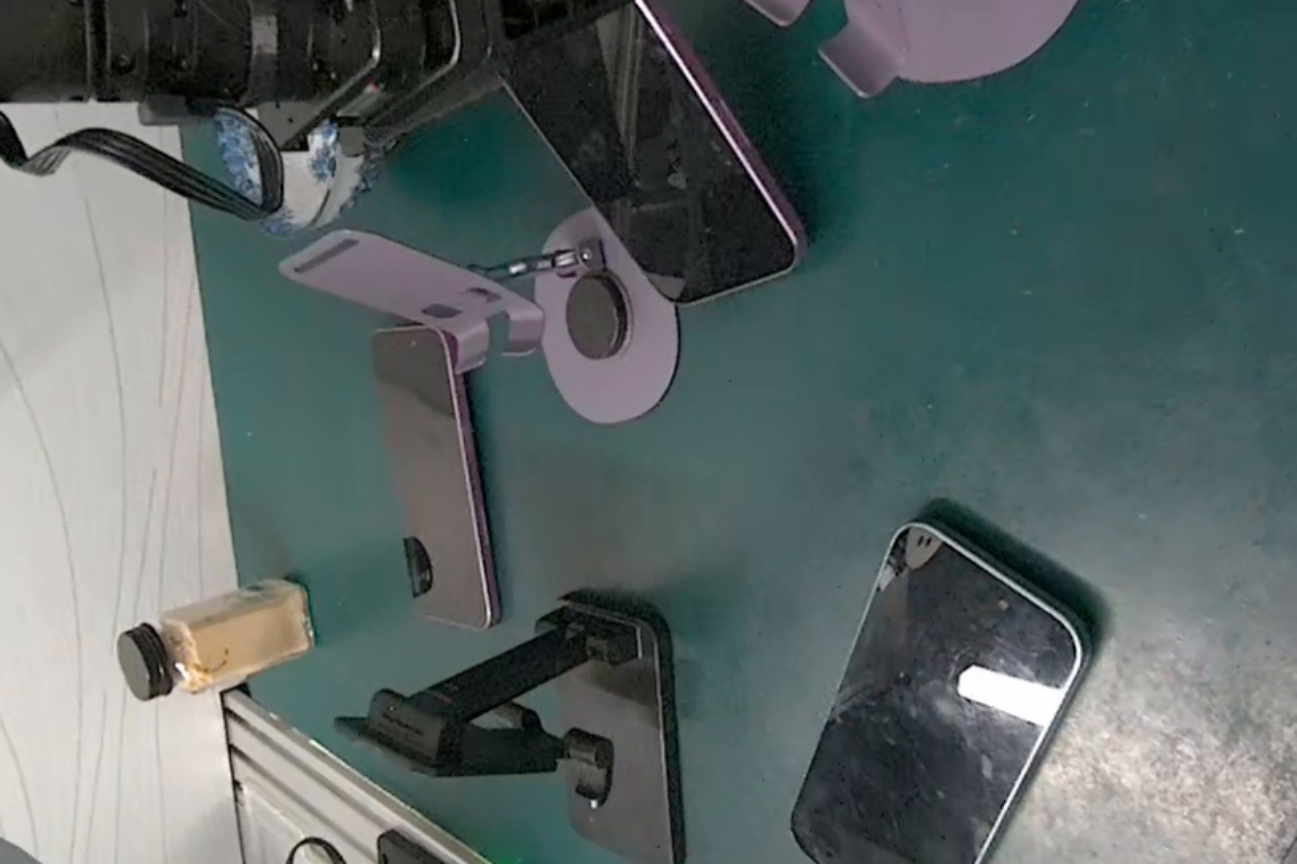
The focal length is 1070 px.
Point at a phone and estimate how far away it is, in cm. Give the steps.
Pixel: (967, 655)
Endpoints: (837, 693), (1022, 787)
Apparent size = √((1022 - 837)² + (787 - 693)²) = 208 px
Physical size ≈ 7.0 cm
Depth = focal length · physical size / apparent size = 1070 · 7.0 / 208 = 36.0 cm
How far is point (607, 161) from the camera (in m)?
0.375
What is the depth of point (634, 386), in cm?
44.9
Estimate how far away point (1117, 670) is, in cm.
32.9
